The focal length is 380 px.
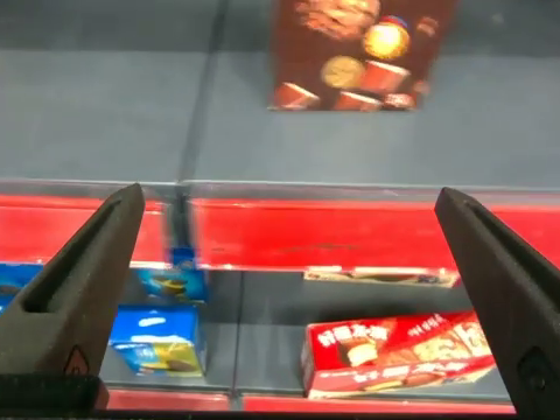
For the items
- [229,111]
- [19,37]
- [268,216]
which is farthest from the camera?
[19,37]

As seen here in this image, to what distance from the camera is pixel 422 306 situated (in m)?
0.594

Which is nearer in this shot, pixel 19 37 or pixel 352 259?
pixel 352 259

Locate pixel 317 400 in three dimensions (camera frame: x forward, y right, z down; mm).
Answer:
(495, 49, 247)

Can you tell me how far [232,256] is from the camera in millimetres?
210

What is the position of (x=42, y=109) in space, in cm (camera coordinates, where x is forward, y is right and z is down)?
(23.8, -15.2, -6.5)

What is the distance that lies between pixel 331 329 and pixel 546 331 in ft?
1.322

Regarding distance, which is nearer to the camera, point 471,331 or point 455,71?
point 455,71

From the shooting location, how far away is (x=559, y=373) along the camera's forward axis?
0.073 meters

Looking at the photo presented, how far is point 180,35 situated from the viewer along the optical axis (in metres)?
0.296

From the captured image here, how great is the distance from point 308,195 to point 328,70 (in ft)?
0.248

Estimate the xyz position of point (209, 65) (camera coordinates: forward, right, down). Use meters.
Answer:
(0.271, -0.050, -0.103)

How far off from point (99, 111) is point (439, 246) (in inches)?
8.58

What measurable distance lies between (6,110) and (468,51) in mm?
323

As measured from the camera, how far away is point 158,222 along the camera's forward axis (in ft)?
0.668

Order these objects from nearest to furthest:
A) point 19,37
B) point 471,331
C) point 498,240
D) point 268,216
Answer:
1. point 498,240
2. point 268,216
3. point 19,37
4. point 471,331

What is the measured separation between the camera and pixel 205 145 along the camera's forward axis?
0.724 feet

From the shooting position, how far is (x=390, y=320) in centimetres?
47.1

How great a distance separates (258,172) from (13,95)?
180 mm

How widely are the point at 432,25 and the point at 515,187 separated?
0.313 ft

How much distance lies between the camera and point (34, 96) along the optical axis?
0.809ft

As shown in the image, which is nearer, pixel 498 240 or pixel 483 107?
pixel 498 240

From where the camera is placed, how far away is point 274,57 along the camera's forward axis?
0.211m
